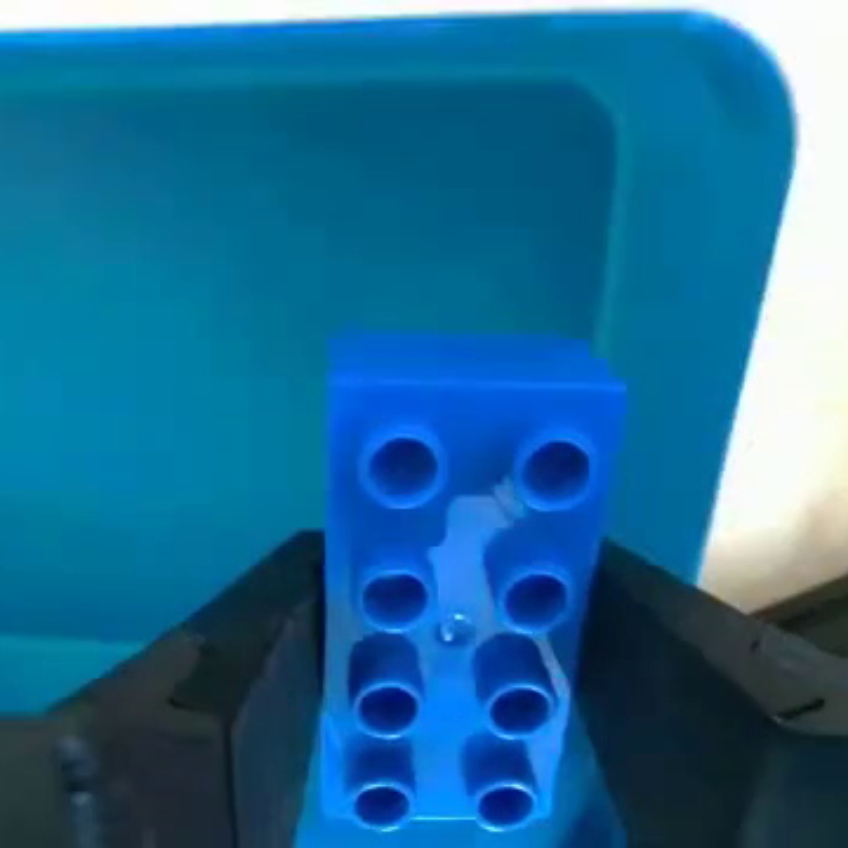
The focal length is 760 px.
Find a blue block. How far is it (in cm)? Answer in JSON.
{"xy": [469, 420], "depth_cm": 8.1}
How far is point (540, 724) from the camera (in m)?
0.090
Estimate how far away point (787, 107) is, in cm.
9.5
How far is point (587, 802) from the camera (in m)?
0.178
